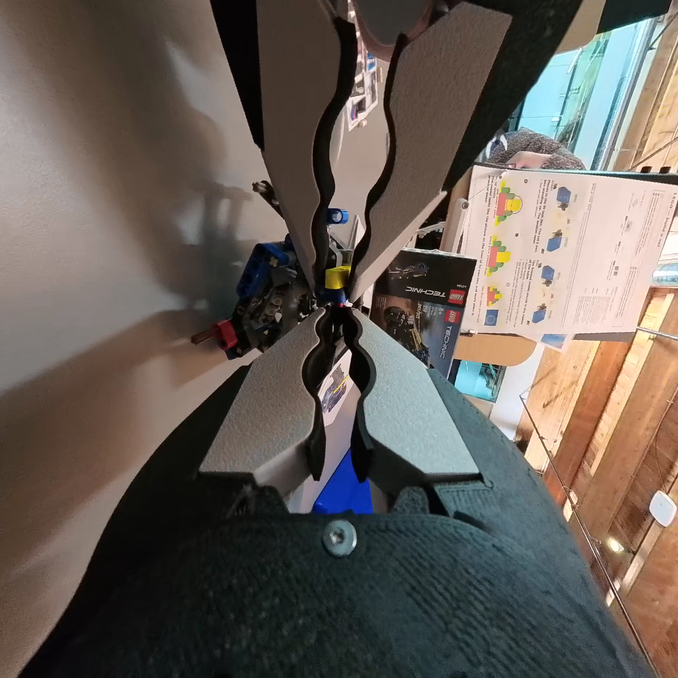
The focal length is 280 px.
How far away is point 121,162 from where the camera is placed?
10.7 centimetres

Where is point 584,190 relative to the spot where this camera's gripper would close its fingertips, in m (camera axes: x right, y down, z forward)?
(0.429, -0.245, 0.345)

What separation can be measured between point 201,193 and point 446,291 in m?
0.355

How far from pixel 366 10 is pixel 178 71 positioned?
0.080 m

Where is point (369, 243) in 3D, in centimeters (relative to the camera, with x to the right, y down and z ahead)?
(1.2, -3.8, 11.3)

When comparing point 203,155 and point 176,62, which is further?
point 203,155

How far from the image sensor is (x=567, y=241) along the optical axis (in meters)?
0.517

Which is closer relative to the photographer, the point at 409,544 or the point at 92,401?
the point at 409,544

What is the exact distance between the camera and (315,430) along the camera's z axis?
2.89 inches

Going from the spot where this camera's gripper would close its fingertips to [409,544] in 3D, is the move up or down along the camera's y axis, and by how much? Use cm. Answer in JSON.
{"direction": "down", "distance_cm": 5.0}

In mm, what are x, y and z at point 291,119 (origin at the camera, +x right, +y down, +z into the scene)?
(-15, -71, 91)

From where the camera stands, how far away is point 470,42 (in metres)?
0.073

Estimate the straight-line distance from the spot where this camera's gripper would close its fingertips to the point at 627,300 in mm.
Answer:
732

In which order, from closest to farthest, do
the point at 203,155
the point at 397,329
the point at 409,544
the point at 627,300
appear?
1. the point at 409,544
2. the point at 203,155
3. the point at 397,329
4. the point at 627,300

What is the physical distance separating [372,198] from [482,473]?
0.094 meters

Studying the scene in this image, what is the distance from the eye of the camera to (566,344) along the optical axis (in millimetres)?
573

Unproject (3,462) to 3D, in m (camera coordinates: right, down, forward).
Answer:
(-0.112, 0.041, 0.095)

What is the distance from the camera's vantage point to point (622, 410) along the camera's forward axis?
361.1cm

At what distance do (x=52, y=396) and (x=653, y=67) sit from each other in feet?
27.450

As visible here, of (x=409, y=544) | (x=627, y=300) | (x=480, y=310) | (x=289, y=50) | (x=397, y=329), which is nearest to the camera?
(x=409, y=544)

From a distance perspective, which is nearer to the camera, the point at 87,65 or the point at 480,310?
the point at 87,65

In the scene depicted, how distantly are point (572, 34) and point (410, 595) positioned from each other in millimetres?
2238

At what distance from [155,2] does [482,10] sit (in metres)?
0.118

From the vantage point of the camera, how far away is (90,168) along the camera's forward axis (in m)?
0.099

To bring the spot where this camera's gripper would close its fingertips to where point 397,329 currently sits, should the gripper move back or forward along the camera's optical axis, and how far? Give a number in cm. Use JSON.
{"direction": "forward", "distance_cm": 31.9}

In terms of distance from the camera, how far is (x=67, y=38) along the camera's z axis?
0.087 meters

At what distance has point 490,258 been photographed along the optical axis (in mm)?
511
